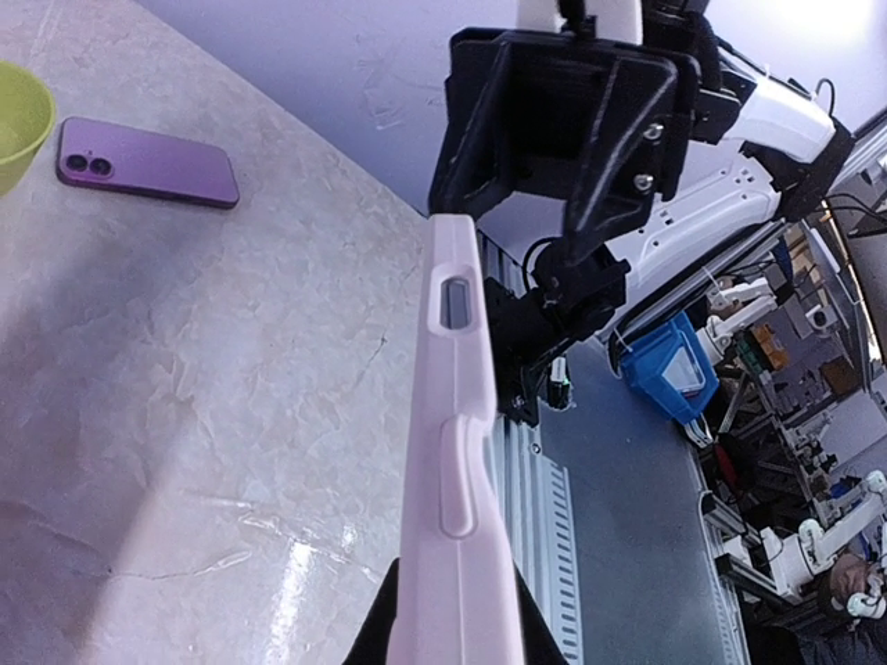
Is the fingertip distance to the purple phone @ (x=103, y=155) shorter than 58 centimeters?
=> Yes
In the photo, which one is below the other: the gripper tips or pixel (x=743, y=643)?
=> Pixel (x=743, y=643)
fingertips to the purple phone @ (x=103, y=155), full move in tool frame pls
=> Left 23.7 centimeters, up 8.0 centimeters, forward 23.2 centimeters
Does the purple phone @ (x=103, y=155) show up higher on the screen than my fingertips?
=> Yes
